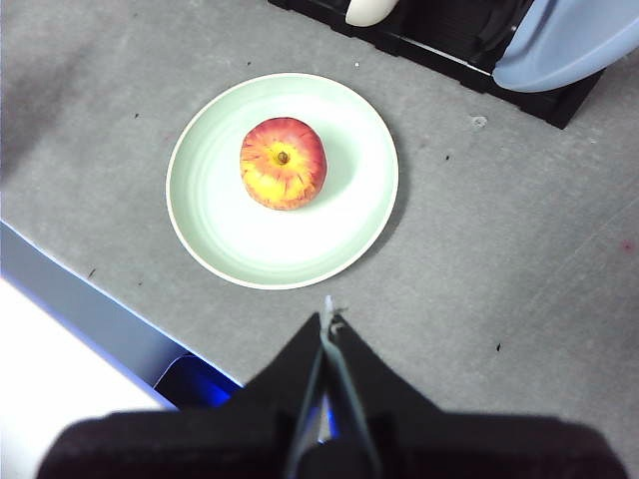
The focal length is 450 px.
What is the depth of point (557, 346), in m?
0.345
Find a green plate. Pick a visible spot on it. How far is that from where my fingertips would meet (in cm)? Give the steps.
Where the fingertips would meet: pixel (327, 324), depth ≈ 13.4 cm
Green plate: pixel (241, 240), depth ≈ 39.2 cm
Ahead = object depth - fingertip depth = 39.2 - 13.4 = 25.8 cm
Right of the fingertips ≈ -7.5 cm
Down from the fingertips ≈ -2.3 cm
Total distance = sqrt(ahead^2 + right^2 + down^2) = sqrt(25.8^2 + (-7.5)^2 + (-2.3)^2) = 27.0 cm
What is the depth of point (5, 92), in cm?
47.0
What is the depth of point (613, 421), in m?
0.327
